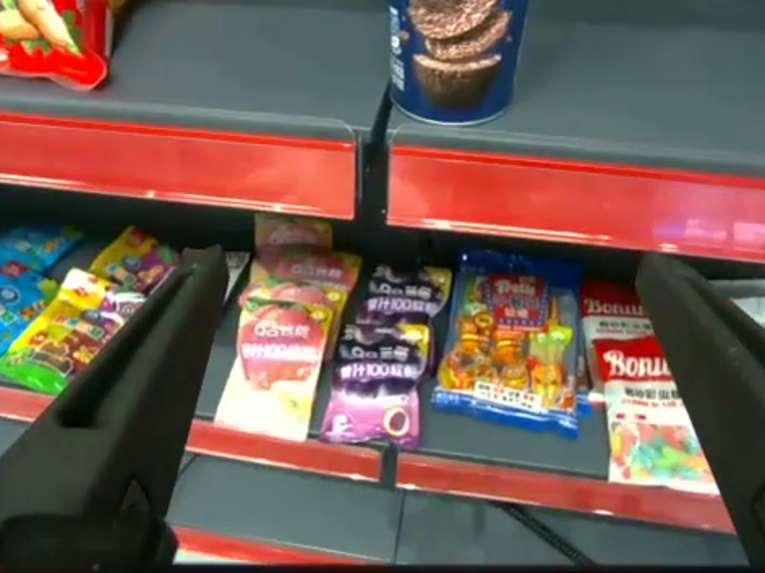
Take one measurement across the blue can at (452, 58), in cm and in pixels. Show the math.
Real size ≈ 6.1 cm
Endpoints: (391, 58), (517, 58)
Apparent size = 517 - 391 = 126 px
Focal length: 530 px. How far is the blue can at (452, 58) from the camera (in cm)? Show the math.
Depth = focal length · real size / apparent size = 530 · 6.1 / 126 = 25.7 cm
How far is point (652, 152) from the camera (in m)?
0.255
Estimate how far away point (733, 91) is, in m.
0.291
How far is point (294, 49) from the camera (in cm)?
32.6
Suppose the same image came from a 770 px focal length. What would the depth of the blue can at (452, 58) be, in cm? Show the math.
Depth = focal length · real size / apparent size = 770 · 6.1 / 126 = 37.3 cm
